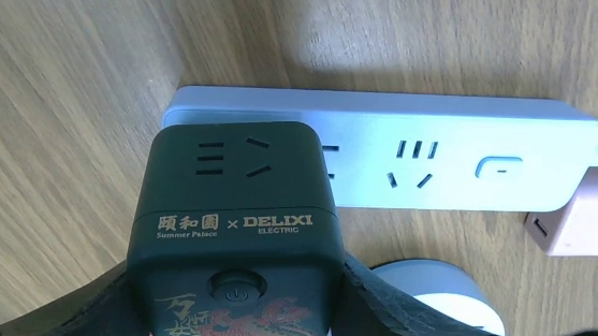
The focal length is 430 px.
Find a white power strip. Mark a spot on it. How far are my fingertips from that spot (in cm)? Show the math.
Where the fingertips would meet: at (241, 255), depth ≈ 14.9 cm
White power strip: at (398, 149), depth ≈ 16.8 cm
Ahead = object depth - fingertip depth = 16.8 - 14.9 = 1.9 cm
Right of the fingertips ≈ 6.1 cm
Down from the fingertips ≈ -3.9 cm
Distance = √(ahead² + right² + down²) = √(1.9² + 6.1² + (-3.9)²) = 7.5 cm
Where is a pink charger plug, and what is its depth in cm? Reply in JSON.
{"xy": [566, 232], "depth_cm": 19.3}
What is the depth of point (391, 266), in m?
0.23
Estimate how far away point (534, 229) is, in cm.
21.5
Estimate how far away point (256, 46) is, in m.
0.17
